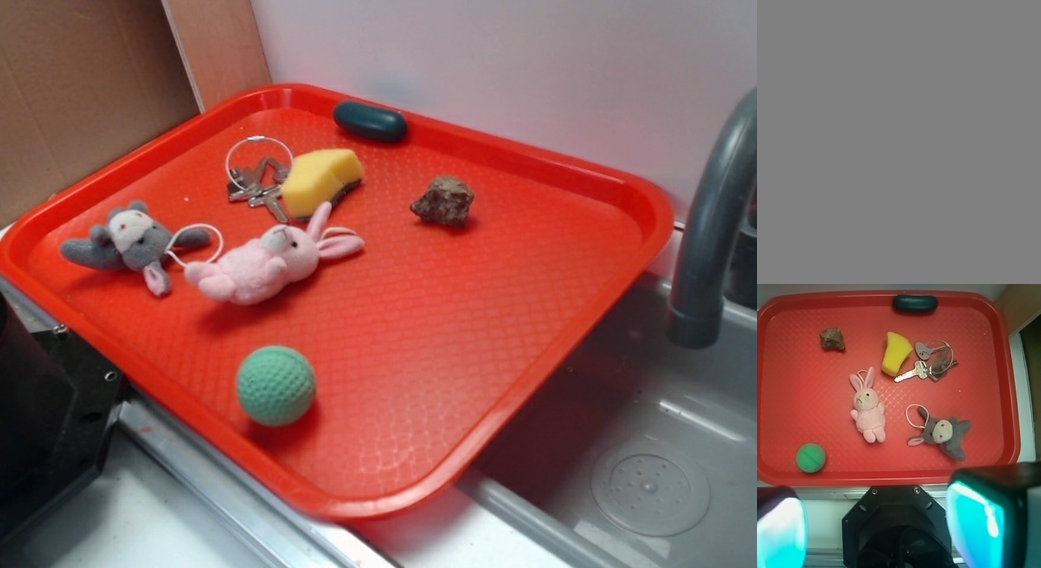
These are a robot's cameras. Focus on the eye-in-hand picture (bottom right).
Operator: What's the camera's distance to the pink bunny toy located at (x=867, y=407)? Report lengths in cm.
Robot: It's roughly 25.9 cm from the lens.
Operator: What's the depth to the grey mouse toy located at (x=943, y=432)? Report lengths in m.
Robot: 0.267 m from the camera.
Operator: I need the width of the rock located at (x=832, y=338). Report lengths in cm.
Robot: I'd say 3.3 cm.
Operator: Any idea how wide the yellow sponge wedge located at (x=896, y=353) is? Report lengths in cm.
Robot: It's about 3.3 cm across.
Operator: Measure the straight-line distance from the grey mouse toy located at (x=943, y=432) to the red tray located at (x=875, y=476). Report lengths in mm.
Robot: Looks like 112 mm.
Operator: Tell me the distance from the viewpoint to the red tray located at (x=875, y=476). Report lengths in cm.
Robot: It's 27.2 cm away.
